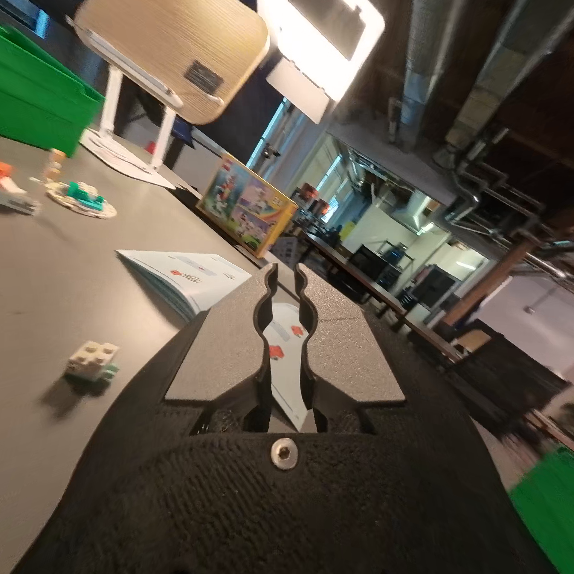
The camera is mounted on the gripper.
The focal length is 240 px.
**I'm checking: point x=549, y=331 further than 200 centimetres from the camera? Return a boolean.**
true

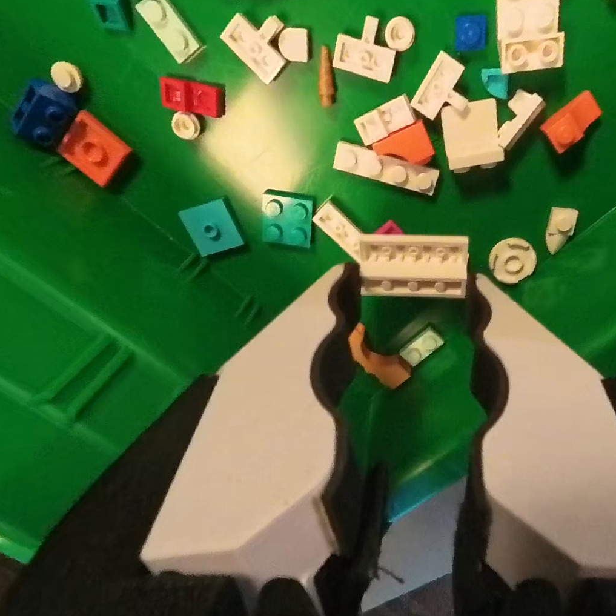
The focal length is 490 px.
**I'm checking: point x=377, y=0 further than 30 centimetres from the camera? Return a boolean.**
false

